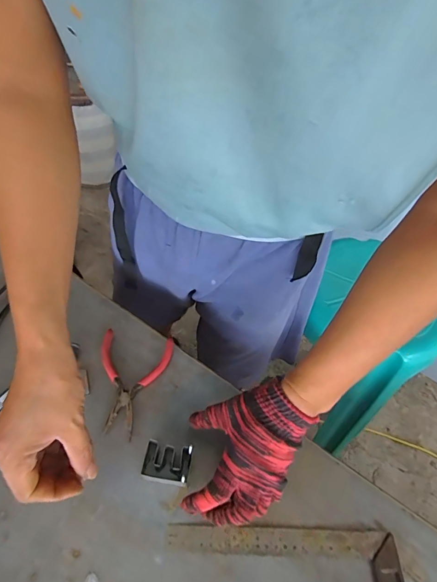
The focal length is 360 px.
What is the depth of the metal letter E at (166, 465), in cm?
43.0
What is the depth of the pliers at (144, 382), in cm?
49.4
